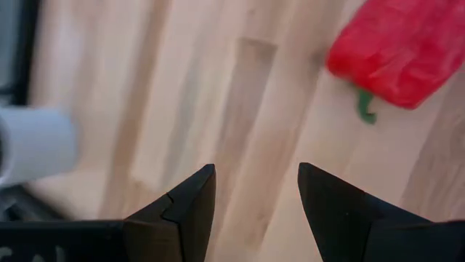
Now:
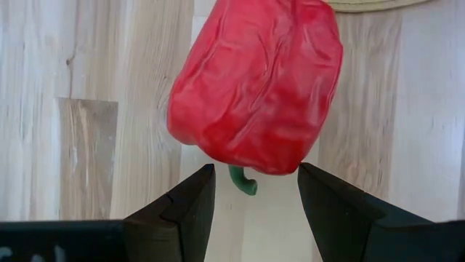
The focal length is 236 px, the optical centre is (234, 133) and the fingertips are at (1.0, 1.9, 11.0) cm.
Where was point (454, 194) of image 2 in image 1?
out of view
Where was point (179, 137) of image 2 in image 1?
[332, 68]
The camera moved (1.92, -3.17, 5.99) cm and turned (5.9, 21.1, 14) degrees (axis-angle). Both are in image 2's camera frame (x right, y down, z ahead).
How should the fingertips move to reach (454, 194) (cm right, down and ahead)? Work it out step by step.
Match in image 1: out of view, so can't triangulate
Depth: about 14.8 cm
Right of the camera: about 14.0 cm
Down from the camera: about 3.9 cm
From the fingertips = (right, down, depth) - fingertips = (14.0, 3.9, 14.8) - (1.0, 1.9, 11.0) = (13.0, 2.0, 3.8) cm
Between the fingers? no
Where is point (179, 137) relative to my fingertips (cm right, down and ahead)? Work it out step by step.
Match in image 1: (332, 68)
Lens distortion: small
Corrected for the turn = (332, 68) rotated by (-5.9, -21.1, -14) degrees = (226, 87)
Parallax in y = 87 - 137 = -50 px
Pixels from centre = 87 - 133 = -46 px
Depth = (focal length * move down - pixels from centre * move ahead) / parallax = (236 * (-3.17) - (-46) * 5.99) / (-50) = (-748.12 - (-275.54)) / (-50) = -472.58 / (-50) = 9.5 cm
Right of the camera = (x - centre x) * depth / focal length = (179 - 234) * 9.5 / 236 = -2.2 cm
Down from the camera = (y - centre y) * depth / focal length = (137 - 133) * 9.5 / 236 = 0.2 cm
From the fingertips = (right, down, depth) - fingertips = (-2.2, 0.2, 9.5) - (1.0, 1.9, 11.0) = (-3.2, -1.7, -1.5) cm
Between the fingers? no
